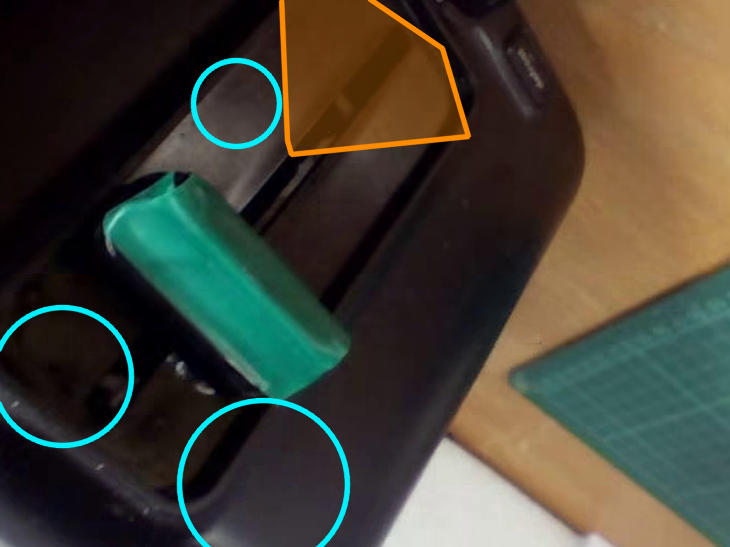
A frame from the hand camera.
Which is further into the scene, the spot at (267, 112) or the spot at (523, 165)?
spot at (523, 165)
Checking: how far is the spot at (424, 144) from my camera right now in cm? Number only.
29.0
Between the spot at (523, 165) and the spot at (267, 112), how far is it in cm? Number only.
11.5
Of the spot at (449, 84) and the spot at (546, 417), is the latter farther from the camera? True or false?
True
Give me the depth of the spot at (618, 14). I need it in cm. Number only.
35.4
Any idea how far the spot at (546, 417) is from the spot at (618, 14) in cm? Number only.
34.4
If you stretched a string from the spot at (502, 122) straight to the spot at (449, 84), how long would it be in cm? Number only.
2.8
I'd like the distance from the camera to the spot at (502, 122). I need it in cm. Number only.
31.5
